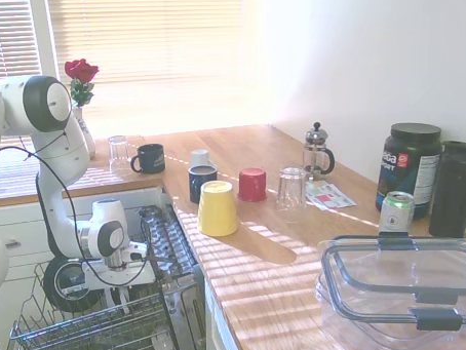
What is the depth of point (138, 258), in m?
1.087
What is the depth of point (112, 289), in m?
1.138
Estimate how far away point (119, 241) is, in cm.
99.6
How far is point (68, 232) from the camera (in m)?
0.984
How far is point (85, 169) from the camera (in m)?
0.864
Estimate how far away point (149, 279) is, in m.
1.121
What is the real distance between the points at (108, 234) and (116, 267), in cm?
16.6
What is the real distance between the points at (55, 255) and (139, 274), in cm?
24.5
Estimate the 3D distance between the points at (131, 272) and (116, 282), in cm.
5.4
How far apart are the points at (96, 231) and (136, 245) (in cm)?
17.6
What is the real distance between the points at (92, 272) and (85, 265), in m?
0.029
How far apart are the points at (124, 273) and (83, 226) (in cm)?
20.8
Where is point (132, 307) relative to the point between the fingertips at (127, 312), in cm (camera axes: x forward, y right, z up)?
-1.7, 1.7, 2.0
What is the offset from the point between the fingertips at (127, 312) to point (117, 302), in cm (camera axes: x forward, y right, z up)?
-2.1, -2.7, 3.6
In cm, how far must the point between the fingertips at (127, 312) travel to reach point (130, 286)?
9.1
